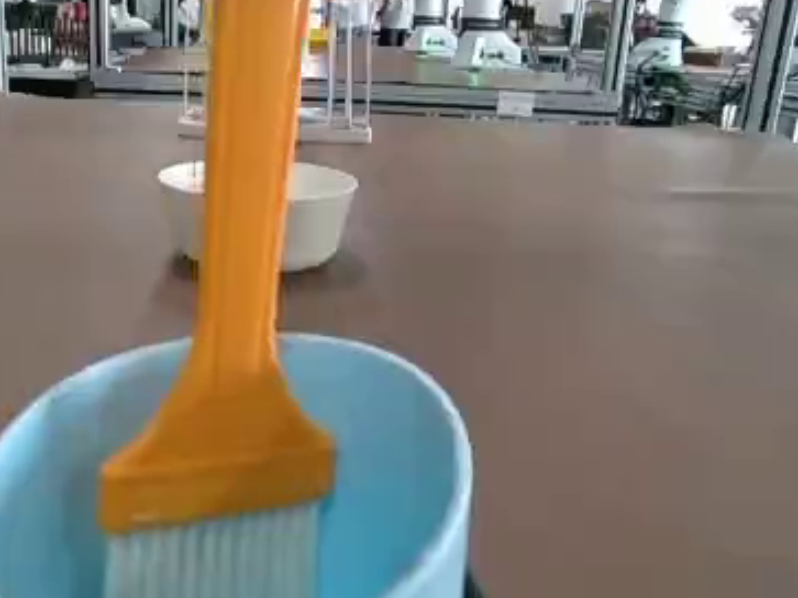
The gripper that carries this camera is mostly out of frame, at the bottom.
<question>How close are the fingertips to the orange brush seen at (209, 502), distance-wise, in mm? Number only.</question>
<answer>43</answer>
